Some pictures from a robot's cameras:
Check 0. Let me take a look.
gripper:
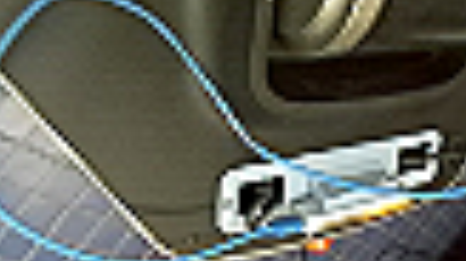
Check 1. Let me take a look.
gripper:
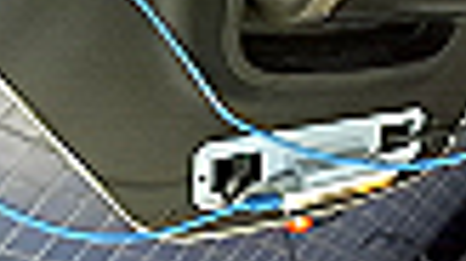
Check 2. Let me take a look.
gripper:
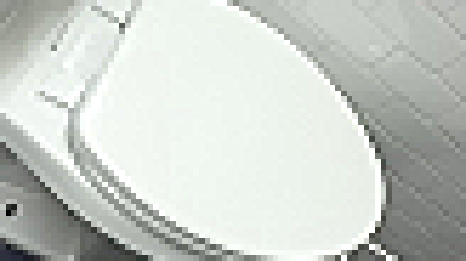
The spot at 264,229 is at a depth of 0.648 m.
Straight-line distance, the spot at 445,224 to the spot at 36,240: 0.814 m.
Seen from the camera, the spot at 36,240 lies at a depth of 0.952 m.
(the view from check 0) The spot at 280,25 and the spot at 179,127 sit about 0.096 m from each other.
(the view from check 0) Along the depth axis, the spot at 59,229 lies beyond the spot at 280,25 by 0.443 m.
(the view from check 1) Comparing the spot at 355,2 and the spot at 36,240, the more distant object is the spot at 36,240.
